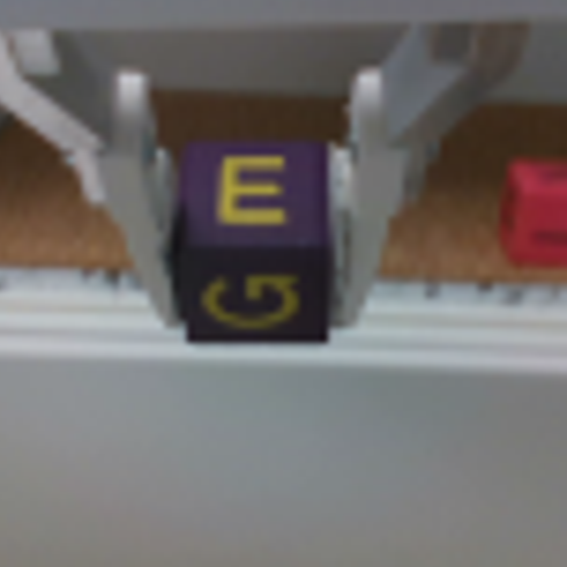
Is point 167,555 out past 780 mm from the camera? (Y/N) N
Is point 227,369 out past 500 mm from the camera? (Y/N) N
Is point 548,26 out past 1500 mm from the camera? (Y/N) N
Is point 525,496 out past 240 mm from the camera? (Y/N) Y
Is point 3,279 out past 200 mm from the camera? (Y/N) Y
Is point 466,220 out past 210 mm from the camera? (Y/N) Y
